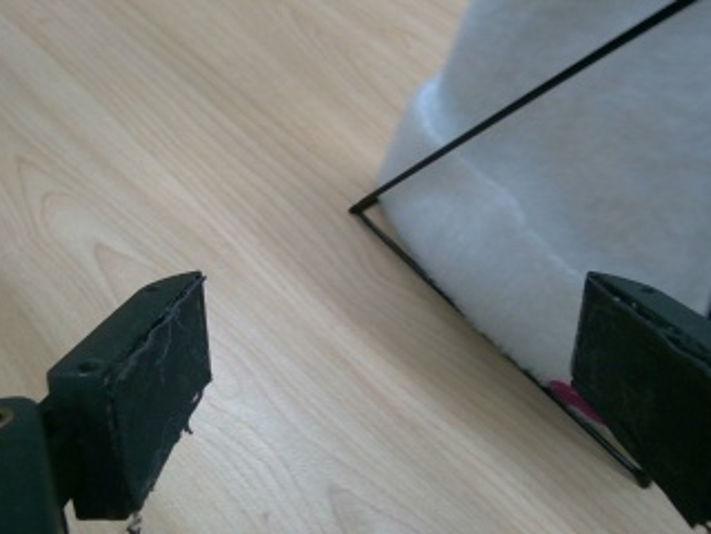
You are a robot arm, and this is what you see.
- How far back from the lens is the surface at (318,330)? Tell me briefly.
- Looks like 225 mm.
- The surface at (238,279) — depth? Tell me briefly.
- Roughly 232 mm.
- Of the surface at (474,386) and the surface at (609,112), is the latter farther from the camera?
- No.
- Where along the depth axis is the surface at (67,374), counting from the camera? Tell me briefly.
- About 60 mm.
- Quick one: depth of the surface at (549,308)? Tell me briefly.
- 199 mm from the camera.
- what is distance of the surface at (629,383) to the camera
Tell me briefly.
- Approximately 78 mm.
